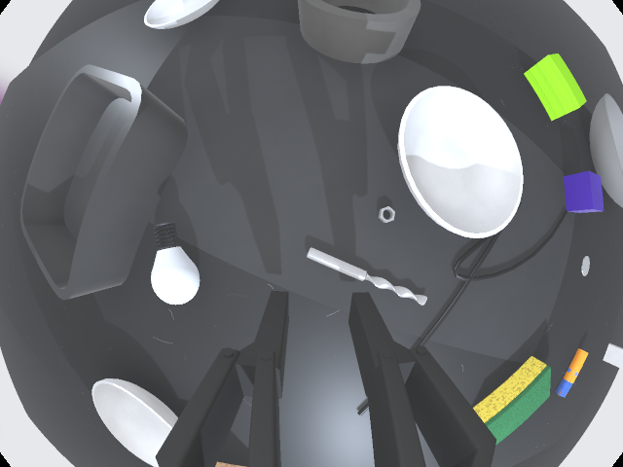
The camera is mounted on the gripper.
How far is it from the spot at pixel (561, 138) over to the nut seen at (391, 214)? Answer in mm. Just the number.
258
I want to know how far the bowl seen at (460, 161) is from the camera. Answer in mm. Just the number.
148
I'd like to know how much farther the spot at pixel (460, 74) is than the bulb seen at (172, 268) from where the camera is. Answer in mm. Just the number.
24
depth from camera for the bin seen at (116, 186)
Answer in mm. Just the number.
108
Given 200 millimeters, is the nut seen at (391, 214) nearer the camera than that?
Yes
